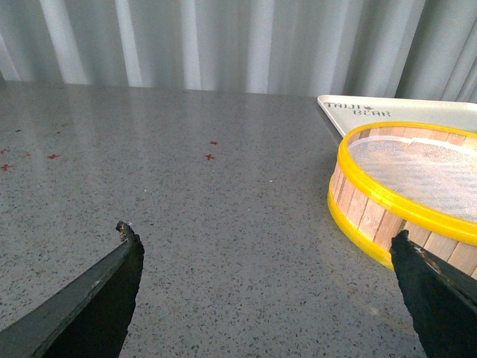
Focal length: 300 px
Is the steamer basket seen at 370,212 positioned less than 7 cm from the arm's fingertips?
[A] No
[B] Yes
[A] No
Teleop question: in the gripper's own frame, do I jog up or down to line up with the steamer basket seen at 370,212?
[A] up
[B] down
[B] down
